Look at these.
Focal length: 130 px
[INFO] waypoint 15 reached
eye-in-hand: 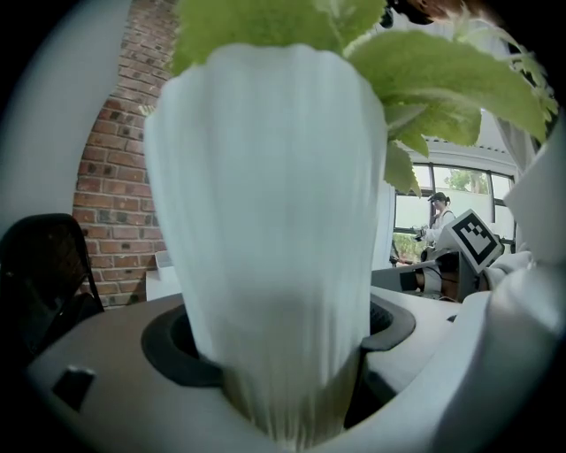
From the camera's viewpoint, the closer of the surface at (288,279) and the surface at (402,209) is the surface at (288,279).
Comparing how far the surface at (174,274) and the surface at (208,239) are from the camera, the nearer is the surface at (208,239).
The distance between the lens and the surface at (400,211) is 2294 mm.
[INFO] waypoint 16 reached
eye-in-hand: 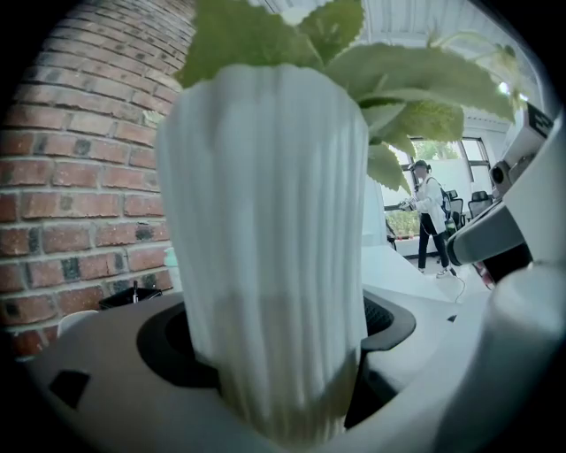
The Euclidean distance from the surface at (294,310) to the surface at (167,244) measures 363 mm.
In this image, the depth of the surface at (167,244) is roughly 272 mm.
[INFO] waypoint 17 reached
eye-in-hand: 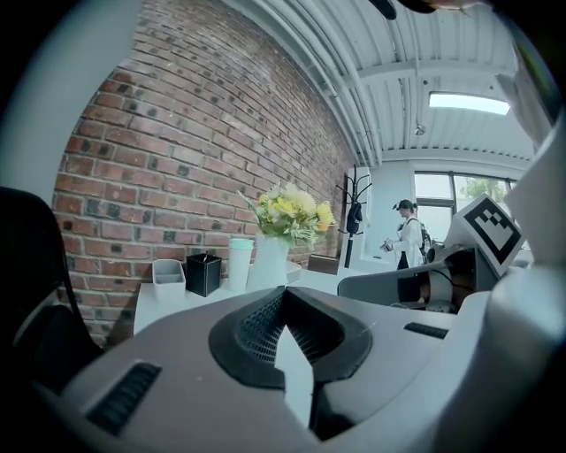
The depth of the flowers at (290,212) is 257 mm.
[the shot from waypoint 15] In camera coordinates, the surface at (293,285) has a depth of 65 mm.
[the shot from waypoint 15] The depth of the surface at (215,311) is 60 mm.
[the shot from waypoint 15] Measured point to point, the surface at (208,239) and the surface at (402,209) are 3414 mm apart.
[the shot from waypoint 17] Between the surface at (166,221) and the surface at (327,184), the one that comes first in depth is the surface at (166,221).
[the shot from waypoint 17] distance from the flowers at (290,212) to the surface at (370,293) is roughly 188 mm
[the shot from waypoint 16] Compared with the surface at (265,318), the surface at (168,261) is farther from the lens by 122 mm.
